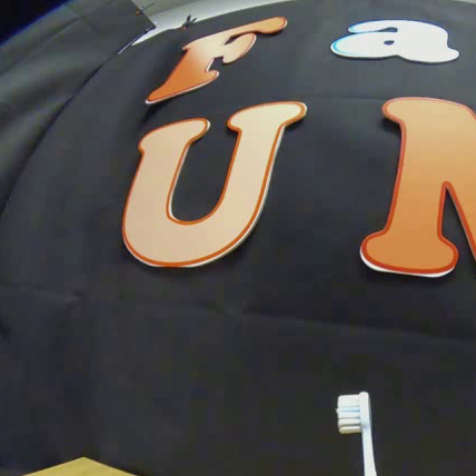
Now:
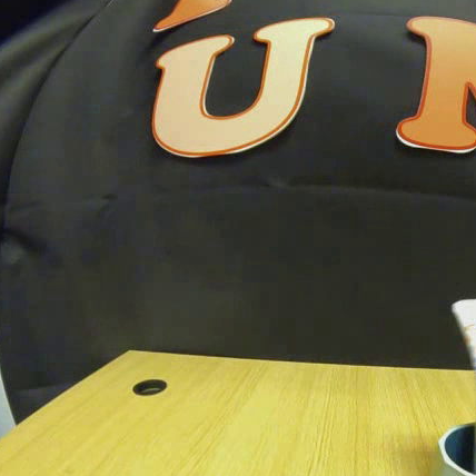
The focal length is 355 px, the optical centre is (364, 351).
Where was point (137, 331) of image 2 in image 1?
[90, 442]
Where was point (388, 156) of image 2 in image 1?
[353, 280]
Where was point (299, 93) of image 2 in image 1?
[260, 198]
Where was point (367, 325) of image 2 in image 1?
[322, 475]
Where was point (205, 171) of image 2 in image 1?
[164, 284]
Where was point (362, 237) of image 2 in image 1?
[318, 377]
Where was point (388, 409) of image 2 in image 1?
out of view
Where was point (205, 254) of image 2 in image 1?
[156, 375]
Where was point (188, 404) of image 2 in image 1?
out of view
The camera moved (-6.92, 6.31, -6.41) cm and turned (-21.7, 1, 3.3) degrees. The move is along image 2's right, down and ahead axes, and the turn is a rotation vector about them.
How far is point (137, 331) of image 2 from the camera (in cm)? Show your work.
Match in image 1: (90, 442)
Lens distortion: too large to triangulate
Depth by eye: about 59.0 cm
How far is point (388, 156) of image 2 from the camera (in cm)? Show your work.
Match in image 1: (353, 280)
Lens distortion: too large to triangulate
Depth by eye: about 45.0 cm
